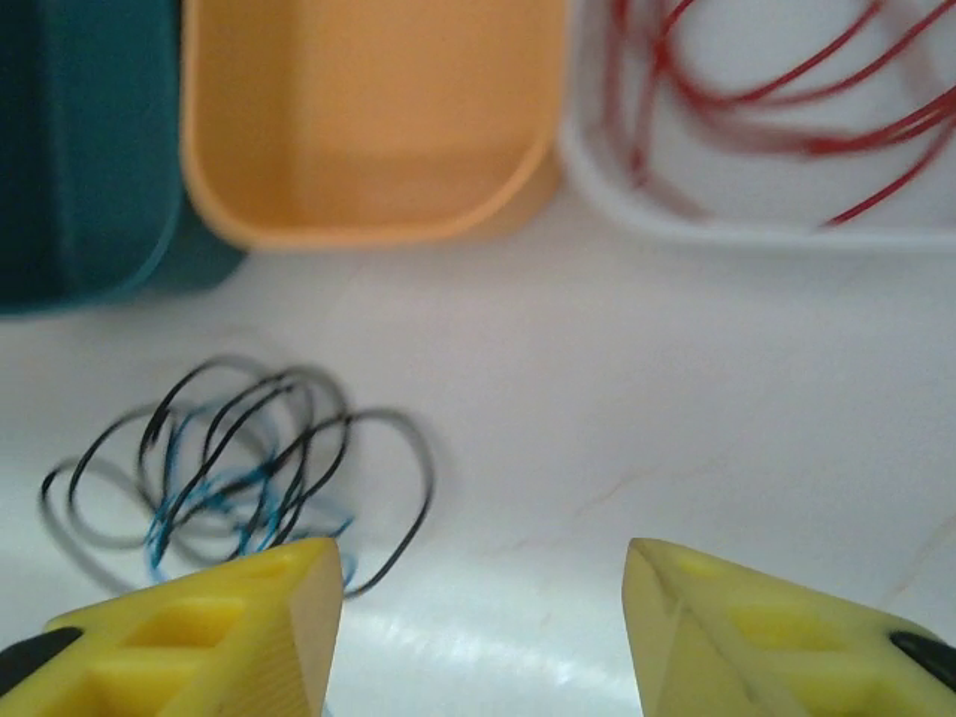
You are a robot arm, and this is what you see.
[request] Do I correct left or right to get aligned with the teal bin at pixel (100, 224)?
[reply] left
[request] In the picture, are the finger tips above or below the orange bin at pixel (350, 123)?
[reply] below
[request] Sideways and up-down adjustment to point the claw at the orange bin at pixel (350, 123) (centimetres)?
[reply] left by 6.6cm, then up by 4.6cm
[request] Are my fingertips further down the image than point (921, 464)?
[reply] yes
